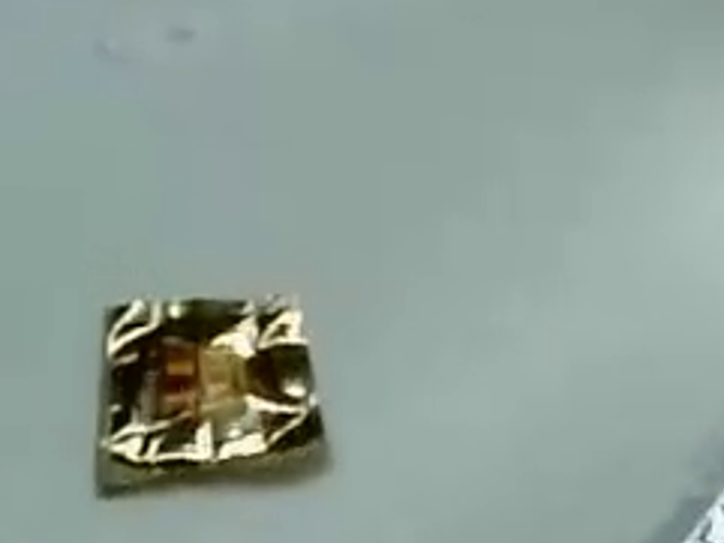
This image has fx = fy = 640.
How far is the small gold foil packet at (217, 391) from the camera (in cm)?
18.6
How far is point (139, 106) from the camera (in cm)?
28.0
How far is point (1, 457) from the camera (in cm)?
15.5
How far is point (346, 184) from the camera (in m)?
0.24
